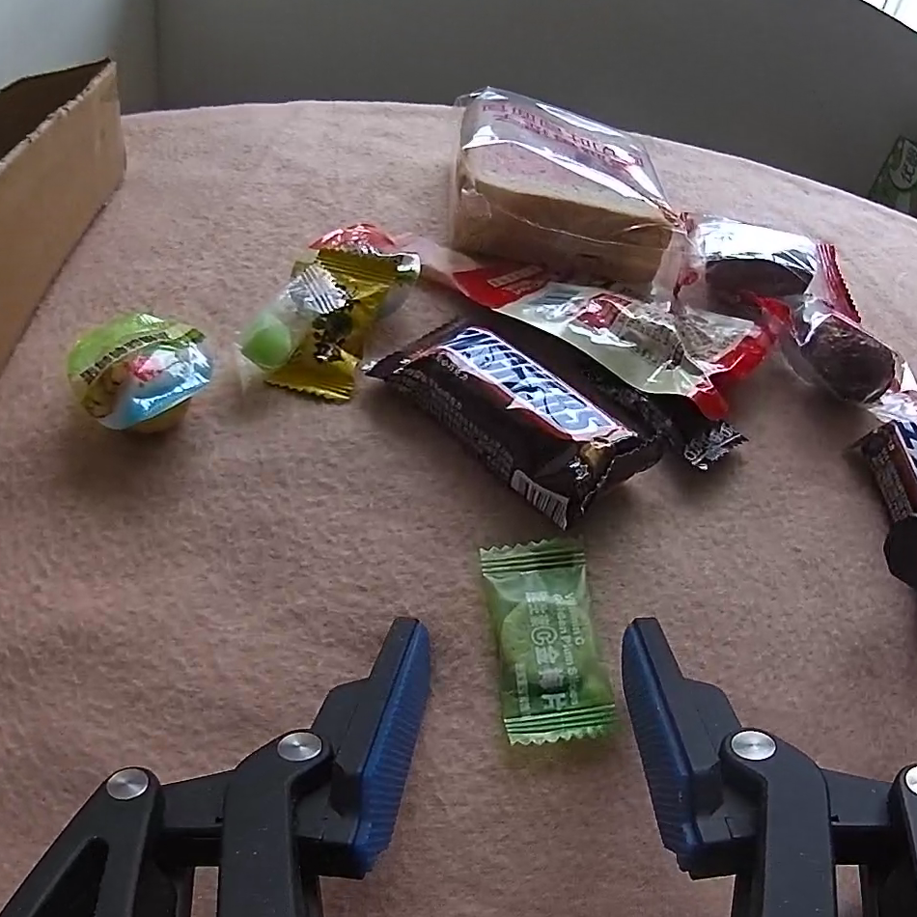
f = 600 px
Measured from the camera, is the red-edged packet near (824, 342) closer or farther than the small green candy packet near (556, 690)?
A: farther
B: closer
A: farther
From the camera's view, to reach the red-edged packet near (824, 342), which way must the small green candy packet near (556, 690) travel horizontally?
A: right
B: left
A: right
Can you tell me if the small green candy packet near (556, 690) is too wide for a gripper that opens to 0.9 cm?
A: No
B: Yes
B: Yes
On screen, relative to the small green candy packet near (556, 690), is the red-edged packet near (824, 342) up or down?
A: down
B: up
B: up
